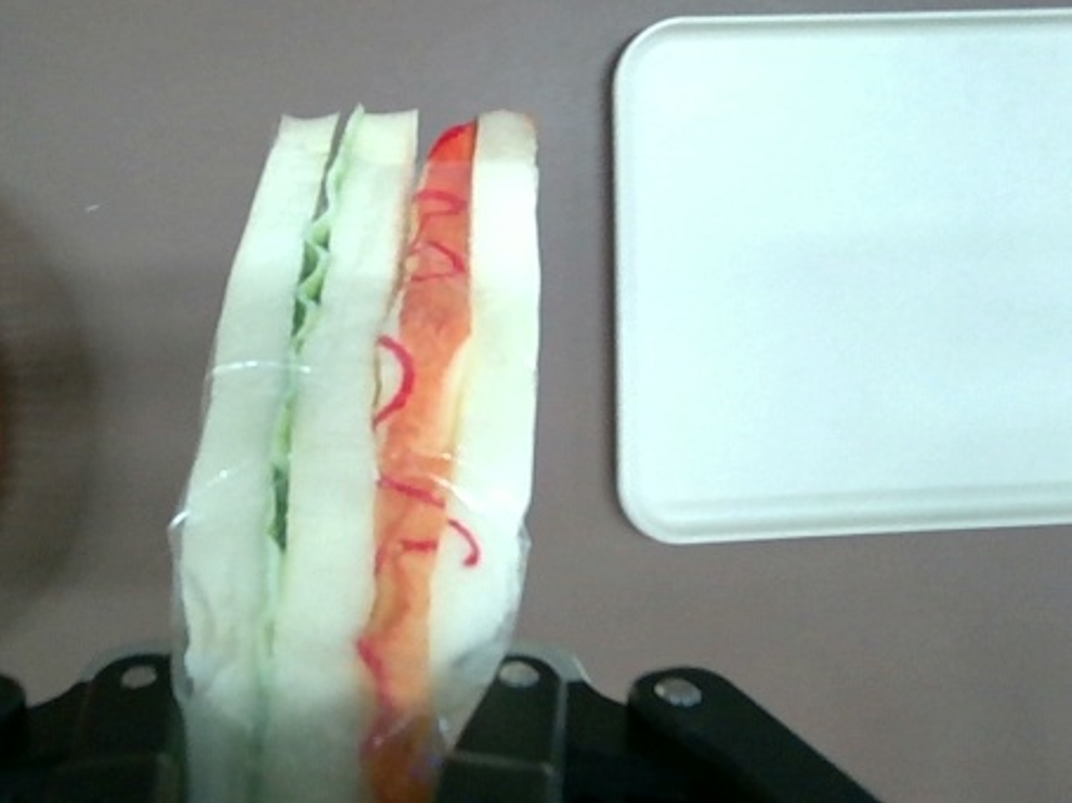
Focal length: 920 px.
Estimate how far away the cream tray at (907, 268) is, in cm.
48.0
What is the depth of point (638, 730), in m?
0.11
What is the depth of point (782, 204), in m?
0.47
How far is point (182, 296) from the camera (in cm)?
46.1
